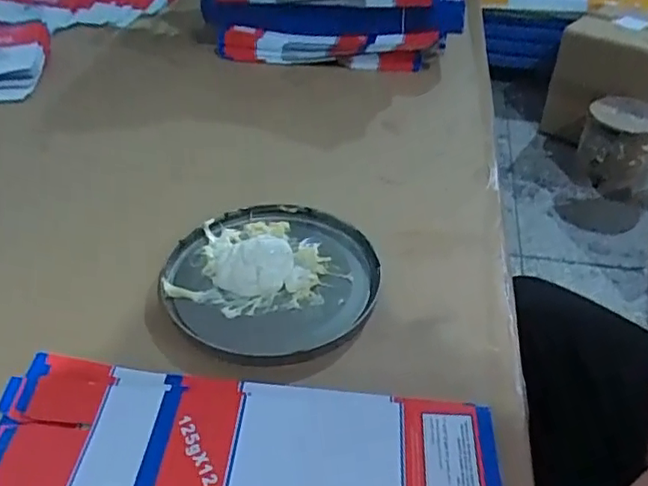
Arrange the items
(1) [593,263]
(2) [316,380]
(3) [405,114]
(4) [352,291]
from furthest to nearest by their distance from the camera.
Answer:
1. (1) [593,263]
2. (3) [405,114]
3. (4) [352,291]
4. (2) [316,380]

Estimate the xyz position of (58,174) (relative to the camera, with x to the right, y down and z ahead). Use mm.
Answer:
(-291, -75, 656)

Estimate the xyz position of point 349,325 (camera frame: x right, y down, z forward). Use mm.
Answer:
(19, 60, 437)

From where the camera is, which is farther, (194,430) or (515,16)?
(515,16)

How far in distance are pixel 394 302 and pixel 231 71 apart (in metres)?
0.470

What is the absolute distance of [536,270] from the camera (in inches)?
63.66

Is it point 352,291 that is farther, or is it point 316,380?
point 352,291

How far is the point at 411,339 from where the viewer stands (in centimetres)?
43.6

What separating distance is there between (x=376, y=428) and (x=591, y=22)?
193.3cm

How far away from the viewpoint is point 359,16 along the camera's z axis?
2.479 ft

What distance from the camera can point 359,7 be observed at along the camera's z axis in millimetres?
741

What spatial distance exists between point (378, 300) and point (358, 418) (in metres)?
0.107

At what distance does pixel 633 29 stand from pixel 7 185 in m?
1.879

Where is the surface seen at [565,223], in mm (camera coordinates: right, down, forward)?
(716, -59, 1774)

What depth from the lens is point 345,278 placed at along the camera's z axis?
477 mm

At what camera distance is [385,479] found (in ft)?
1.102

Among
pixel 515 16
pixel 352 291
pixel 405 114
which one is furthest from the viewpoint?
pixel 515 16

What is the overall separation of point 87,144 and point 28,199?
3.81 inches

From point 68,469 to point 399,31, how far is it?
0.668 metres

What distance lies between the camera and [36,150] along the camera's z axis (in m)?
0.629

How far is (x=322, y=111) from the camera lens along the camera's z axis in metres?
0.792

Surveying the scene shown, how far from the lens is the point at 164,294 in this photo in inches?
17.87

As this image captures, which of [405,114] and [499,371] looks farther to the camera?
[405,114]
